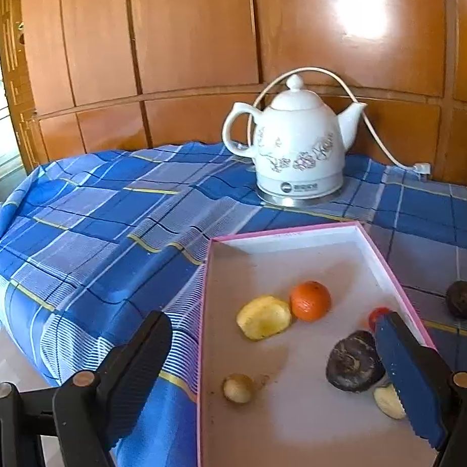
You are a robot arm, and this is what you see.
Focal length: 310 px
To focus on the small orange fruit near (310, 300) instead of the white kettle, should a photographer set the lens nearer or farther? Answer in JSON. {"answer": "nearer"}
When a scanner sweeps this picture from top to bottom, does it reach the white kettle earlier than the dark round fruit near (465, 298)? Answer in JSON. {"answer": "yes"}
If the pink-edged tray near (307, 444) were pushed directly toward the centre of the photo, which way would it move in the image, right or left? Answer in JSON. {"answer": "left"}
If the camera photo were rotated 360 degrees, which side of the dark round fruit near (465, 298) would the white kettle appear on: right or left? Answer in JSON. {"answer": "left"}
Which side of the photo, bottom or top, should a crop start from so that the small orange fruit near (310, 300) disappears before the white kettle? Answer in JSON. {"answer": "bottom"}
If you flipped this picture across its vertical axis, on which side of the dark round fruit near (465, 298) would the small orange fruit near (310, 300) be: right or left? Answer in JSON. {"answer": "right"}
